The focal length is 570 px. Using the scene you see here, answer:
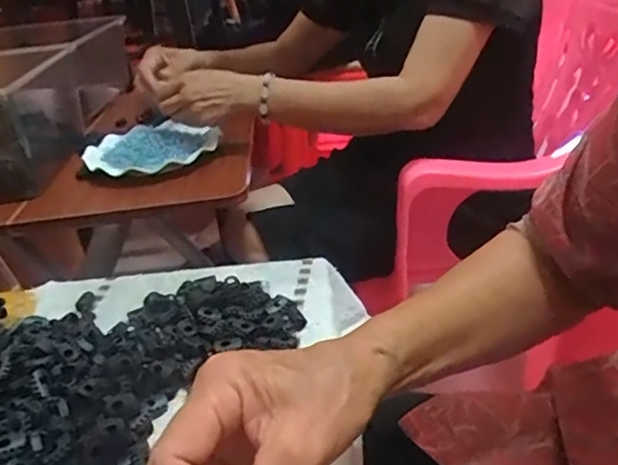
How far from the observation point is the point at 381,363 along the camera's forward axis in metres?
0.298

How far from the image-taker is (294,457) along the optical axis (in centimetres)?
24.8

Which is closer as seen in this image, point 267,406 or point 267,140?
point 267,406

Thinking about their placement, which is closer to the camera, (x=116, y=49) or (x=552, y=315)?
(x=552, y=315)

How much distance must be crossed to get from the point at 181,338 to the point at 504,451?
26.8 cm

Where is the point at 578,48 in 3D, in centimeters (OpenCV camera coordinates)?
(46.8, -32.0, 99.8)

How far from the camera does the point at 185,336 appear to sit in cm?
47.3

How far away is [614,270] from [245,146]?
590 mm

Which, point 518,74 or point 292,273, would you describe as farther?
point 518,74

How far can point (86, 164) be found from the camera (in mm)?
783

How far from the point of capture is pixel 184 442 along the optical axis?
0.250 m

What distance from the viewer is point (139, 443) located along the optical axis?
0.391 m

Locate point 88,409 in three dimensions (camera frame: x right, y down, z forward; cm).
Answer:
(-15.2, 12.2, 39.8)

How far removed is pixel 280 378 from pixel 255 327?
0.693ft

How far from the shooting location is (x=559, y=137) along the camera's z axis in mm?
1006

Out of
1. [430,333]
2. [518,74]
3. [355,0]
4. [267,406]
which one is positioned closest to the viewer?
[267,406]

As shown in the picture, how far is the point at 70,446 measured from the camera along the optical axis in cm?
37.1

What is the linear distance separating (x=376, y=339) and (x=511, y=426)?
22.1 cm

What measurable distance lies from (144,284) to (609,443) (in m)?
0.427

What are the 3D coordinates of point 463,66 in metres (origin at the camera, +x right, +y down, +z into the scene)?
(0.196, -0.211, 0.733)

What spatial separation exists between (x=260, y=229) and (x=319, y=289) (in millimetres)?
300

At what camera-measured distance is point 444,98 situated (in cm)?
73.4

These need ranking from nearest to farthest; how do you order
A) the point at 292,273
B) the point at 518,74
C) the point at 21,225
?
1. the point at 292,273
2. the point at 21,225
3. the point at 518,74
